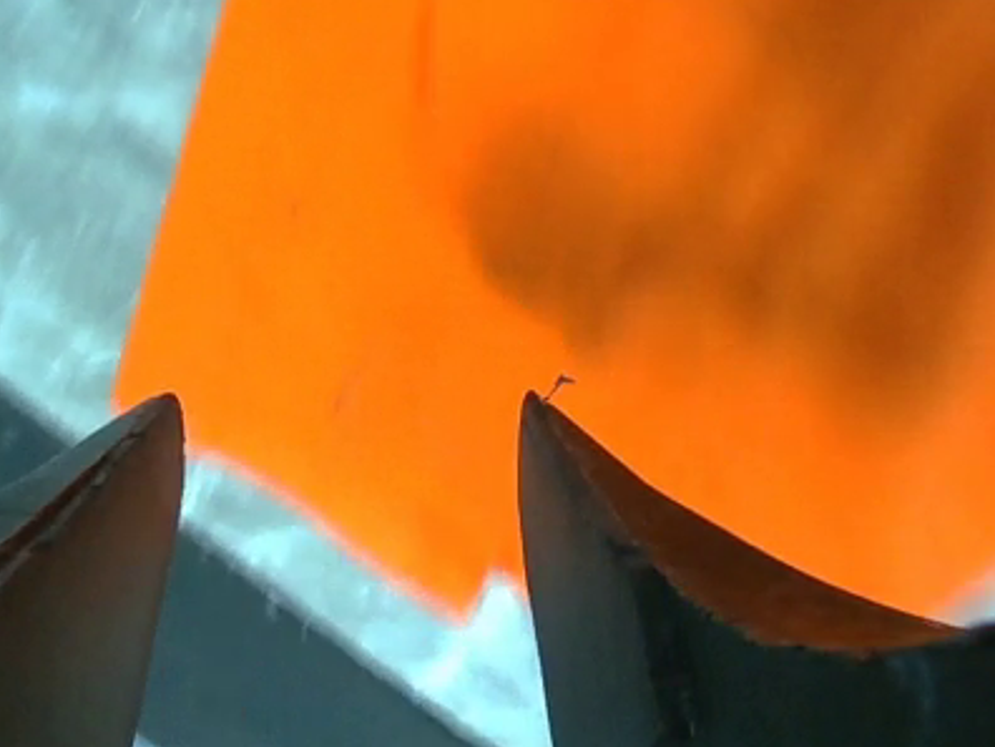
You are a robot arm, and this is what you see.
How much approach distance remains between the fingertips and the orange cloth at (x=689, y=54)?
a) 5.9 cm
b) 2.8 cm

a

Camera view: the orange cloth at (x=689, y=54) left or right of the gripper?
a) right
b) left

a

